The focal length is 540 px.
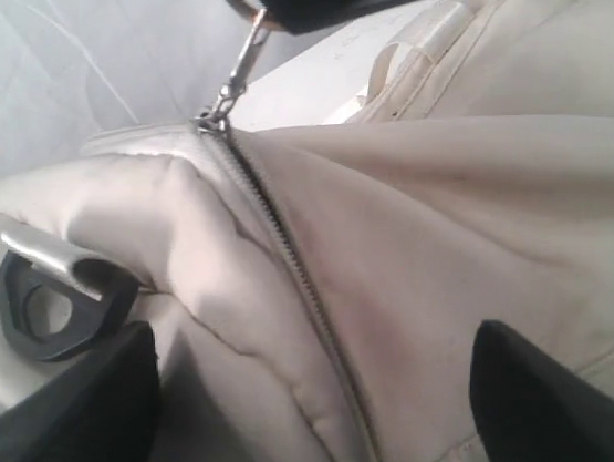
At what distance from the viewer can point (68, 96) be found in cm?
53.2

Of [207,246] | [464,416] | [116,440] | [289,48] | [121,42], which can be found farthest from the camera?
[289,48]

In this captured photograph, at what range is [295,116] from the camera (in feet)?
1.742

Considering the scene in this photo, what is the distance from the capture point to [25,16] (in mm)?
472

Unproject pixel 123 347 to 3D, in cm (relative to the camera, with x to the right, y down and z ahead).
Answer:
(-3.4, 2.1, 10.2)

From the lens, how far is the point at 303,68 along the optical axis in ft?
1.914

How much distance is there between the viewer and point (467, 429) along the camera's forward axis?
0.141 m

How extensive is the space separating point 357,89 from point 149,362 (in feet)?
1.492

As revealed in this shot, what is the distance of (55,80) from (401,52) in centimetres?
37.2

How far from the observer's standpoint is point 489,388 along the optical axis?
4.29 inches

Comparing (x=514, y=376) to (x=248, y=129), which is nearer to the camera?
(x=514, y=376)

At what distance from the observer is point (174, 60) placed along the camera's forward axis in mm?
567

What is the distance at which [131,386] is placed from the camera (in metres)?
0.103

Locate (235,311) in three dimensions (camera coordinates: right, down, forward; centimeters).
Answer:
(-1.5, 1.7, 11.5)

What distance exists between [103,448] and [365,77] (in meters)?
0.492

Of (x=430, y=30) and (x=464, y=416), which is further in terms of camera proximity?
(x=430, y=30)

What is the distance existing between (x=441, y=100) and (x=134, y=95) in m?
0.400

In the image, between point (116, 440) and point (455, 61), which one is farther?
point (455, 61)

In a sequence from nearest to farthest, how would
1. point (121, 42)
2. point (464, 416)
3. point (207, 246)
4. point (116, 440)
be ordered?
1. point (116, 440)
2. point (207, 246)
3. point (464, 416)
4. point (121, 42)

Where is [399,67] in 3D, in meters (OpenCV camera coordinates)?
(0.048, -0.085, 0.282)

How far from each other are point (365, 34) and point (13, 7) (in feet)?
1.112

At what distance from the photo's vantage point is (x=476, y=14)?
27.2cm
